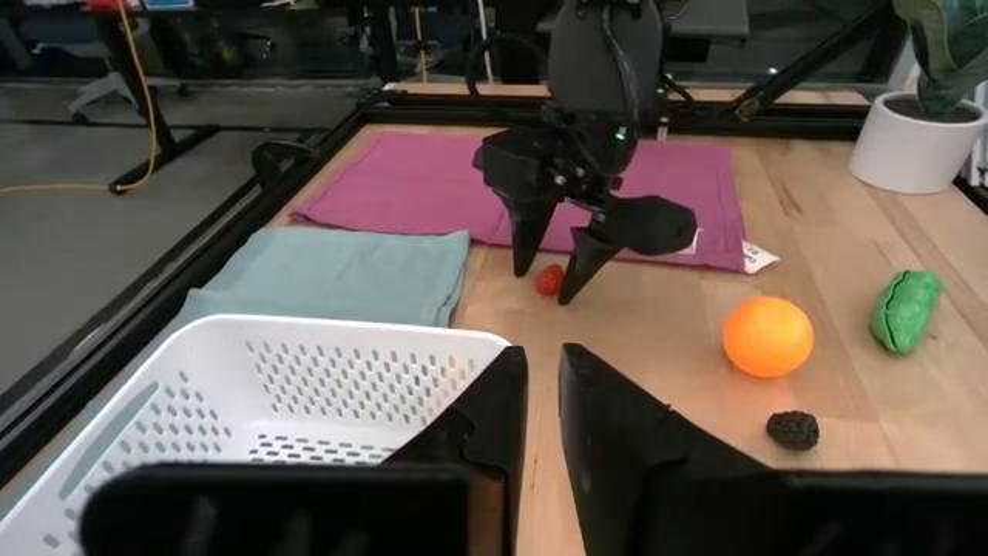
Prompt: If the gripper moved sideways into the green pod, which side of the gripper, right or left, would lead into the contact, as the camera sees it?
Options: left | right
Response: right

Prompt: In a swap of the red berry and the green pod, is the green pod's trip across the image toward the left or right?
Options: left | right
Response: left

